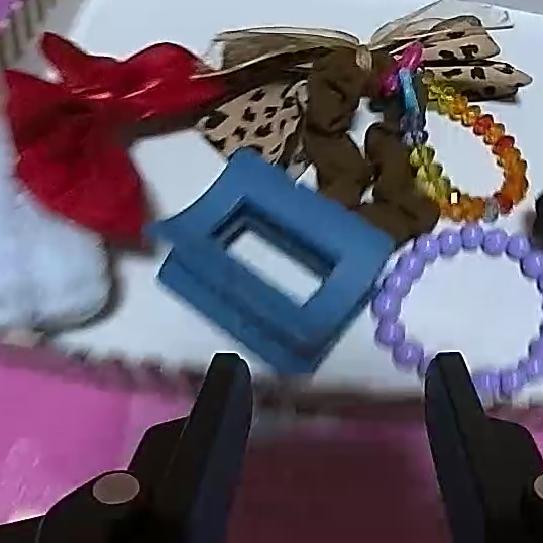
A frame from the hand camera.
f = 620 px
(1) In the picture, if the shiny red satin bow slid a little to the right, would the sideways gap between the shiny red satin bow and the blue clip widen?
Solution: no
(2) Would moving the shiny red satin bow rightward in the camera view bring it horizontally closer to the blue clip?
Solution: yes
